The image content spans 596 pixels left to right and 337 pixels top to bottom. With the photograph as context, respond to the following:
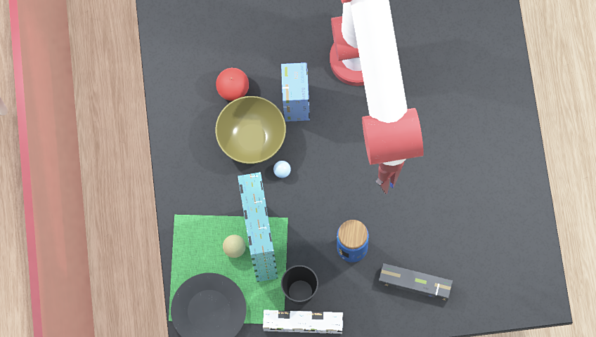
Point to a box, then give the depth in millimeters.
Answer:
[303, 321], 4065 millimeters

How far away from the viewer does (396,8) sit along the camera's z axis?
14.200ft

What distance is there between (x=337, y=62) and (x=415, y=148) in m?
0.711

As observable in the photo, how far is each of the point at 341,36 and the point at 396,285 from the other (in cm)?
62.0

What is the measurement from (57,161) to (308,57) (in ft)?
2.413

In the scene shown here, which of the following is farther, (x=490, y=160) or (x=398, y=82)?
(x=490, y=160)

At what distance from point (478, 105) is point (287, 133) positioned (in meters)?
0.487

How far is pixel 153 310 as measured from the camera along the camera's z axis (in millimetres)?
4837

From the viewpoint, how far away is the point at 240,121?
13.926 ft

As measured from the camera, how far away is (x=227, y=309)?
4.114 m

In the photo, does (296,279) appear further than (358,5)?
Yes

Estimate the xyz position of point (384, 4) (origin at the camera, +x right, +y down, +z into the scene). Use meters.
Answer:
(0.185, -0.350, 3.586)

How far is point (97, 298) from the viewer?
15.914ft

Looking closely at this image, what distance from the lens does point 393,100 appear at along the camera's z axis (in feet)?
11.782

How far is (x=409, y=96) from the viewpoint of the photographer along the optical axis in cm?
426.2

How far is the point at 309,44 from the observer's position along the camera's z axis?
4307mm

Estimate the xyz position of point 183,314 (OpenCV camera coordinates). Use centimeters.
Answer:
(-27.9, 35.7, 410.9)

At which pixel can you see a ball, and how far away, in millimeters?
(234,246), 4104 millimeters

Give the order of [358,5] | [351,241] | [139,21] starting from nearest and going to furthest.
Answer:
[358,5] → [351,241] → [139,21]
